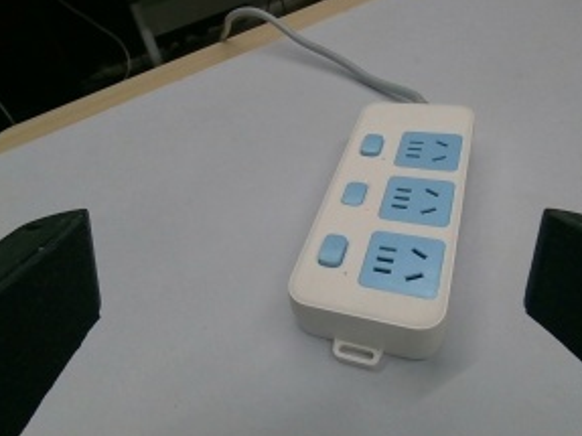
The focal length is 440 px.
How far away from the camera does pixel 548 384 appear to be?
0.184 metres

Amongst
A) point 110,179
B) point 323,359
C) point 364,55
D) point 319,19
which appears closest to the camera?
point 323,359

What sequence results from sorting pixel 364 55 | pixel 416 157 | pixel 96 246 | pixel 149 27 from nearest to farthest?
pixel 416 157, pixel 96 246, pixel 364 55, pixel 149 27

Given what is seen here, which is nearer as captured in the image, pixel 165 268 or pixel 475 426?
pixel 475 426

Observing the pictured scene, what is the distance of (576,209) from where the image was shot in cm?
24.5

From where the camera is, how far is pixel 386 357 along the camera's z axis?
0.669 ft

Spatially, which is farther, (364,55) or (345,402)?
(364,55)

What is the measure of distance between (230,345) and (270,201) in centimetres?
10.4

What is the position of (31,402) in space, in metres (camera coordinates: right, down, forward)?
(-0.041, 0.029, 0.068)

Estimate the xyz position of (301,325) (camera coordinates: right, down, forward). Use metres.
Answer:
(0.005, 0.052, 0.212)

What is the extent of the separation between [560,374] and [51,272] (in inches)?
7.82

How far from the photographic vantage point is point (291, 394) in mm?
199

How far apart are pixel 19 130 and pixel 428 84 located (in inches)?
16.43

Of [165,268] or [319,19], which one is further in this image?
[319,19]

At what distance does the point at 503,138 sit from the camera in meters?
0.296

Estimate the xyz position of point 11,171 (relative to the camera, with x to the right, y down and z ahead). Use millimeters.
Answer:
(-242, -40, 373)

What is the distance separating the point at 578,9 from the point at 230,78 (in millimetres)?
324

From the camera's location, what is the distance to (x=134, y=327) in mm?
238

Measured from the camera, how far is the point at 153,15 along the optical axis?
1.699 metres

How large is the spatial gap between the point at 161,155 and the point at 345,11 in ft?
0.914

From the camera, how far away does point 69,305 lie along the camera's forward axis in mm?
78

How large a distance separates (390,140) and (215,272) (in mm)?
131

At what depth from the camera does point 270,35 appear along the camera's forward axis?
20.51 inches
